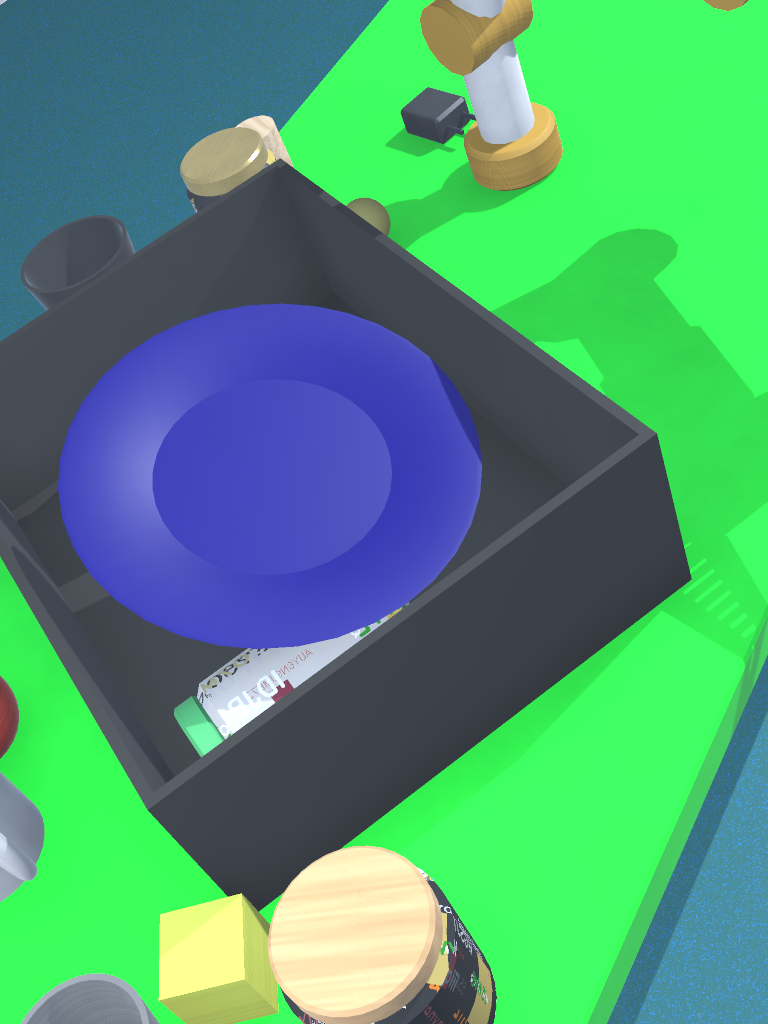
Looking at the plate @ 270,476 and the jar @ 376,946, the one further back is the plate.
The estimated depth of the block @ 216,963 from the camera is 62.1 cm.
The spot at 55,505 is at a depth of 93.7 cm.
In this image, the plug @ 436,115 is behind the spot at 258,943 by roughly 42.5 cm.
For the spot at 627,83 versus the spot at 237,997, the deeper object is the spot at 627,83.
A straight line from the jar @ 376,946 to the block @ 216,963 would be 11.4 cm long.
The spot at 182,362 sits 77.1 cm from the camera.
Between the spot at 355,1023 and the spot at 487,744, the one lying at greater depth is the spot at 487,744.
